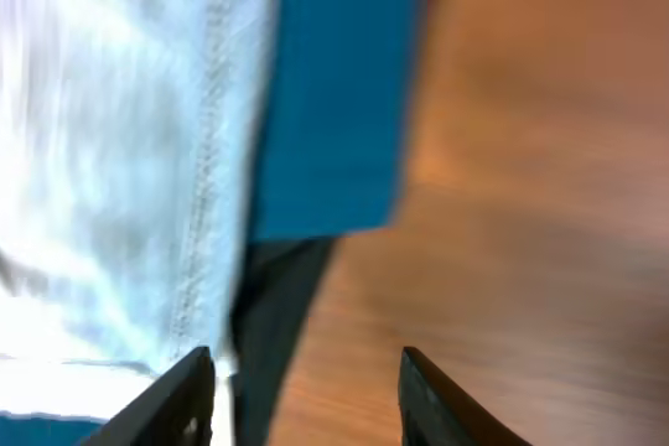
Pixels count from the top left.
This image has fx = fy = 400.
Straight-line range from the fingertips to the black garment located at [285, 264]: 10 cm.
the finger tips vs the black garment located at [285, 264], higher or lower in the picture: Lower.
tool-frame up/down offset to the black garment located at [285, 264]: 3 cm down.
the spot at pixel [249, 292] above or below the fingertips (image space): Above.
